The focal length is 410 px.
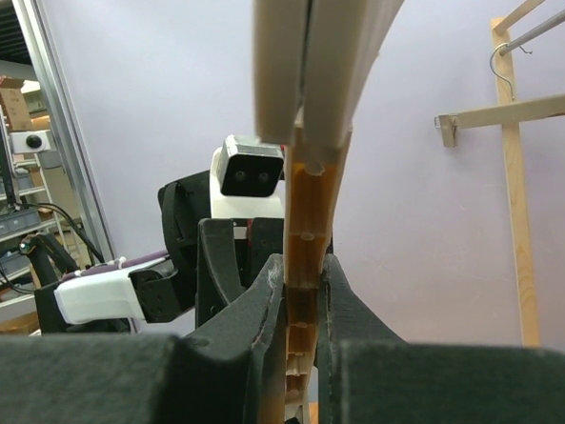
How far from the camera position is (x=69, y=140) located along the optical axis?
2.492 feet

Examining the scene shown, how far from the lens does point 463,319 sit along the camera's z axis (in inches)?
29.04

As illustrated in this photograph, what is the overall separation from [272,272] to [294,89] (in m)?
0.068

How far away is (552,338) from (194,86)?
2.594 ft

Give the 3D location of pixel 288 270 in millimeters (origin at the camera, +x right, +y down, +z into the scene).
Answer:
(2, 15, 108)

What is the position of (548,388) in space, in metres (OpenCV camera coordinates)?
(0.021, 0.014, 0.030)

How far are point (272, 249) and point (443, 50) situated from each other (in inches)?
20.98

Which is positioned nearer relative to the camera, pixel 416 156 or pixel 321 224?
pixel 321 224

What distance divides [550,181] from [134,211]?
743 millimetres

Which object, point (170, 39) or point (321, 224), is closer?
point (321, 224)

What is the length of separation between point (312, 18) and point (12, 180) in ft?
2.337

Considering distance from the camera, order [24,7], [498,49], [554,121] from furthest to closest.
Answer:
[24,7] > [554,121] > [498,49]

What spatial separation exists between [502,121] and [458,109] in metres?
0.123

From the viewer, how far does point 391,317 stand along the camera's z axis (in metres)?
0.760

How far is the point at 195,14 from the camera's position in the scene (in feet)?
2.255

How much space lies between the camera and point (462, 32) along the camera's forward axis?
0.634m

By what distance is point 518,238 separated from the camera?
606mm

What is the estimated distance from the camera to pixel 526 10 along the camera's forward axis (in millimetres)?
430

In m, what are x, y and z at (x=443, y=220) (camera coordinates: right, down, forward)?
(0.288, 0.015, 0.706)

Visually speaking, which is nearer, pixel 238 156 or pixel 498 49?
pixel 238 156

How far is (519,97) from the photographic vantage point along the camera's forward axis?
2.099 feet

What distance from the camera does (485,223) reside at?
69.5 centimetres

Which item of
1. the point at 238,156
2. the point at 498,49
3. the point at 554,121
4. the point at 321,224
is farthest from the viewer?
the point at 554,121
